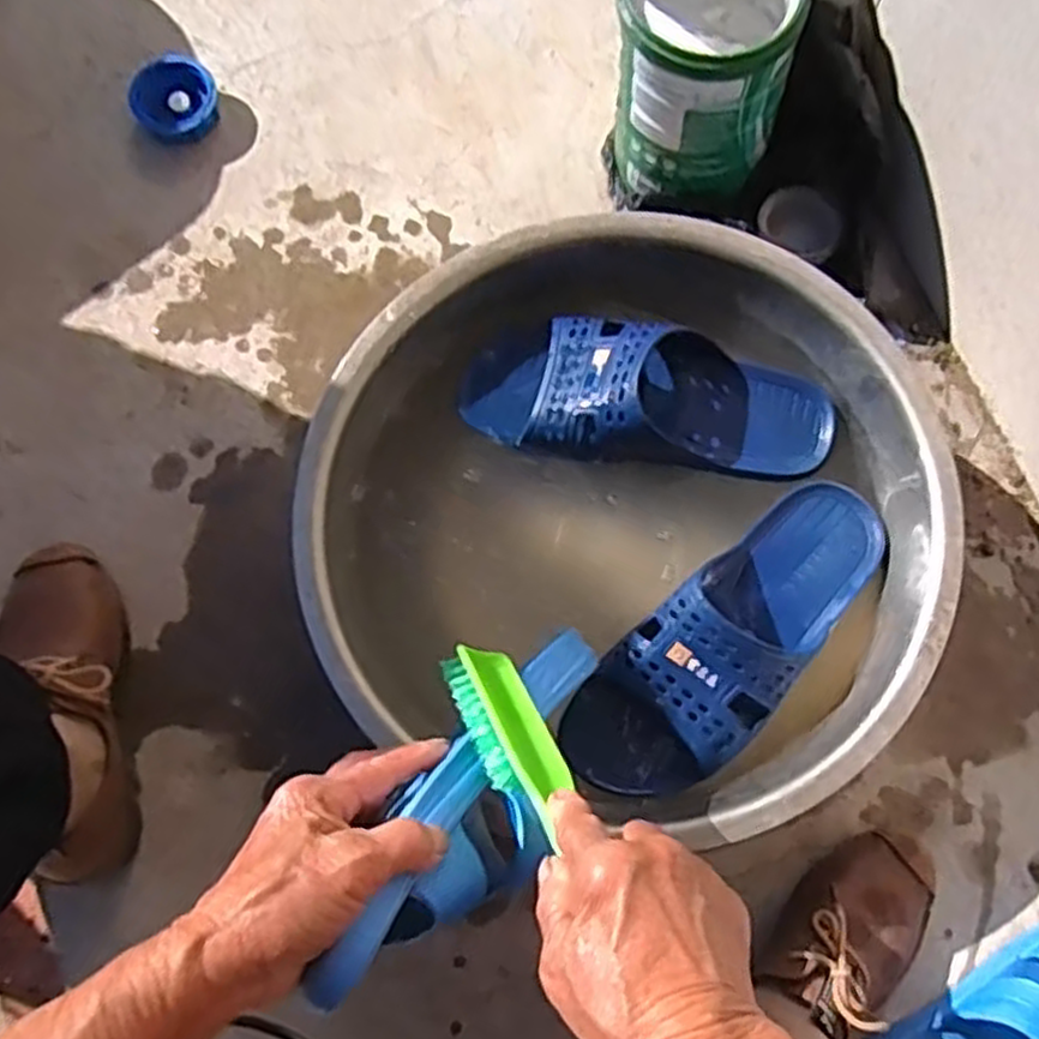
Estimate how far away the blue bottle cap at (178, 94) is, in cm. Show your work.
Opposite edges: (127, 99), (219, 99)
Actual span ≈ 7.9 cm
Span in pixels = 219 - 127 = 92 px
Focal length ≈ 880 px
Distance = focal length × actual span / span in pixels = 880 × 7.9 / 92 = 75.6 cm
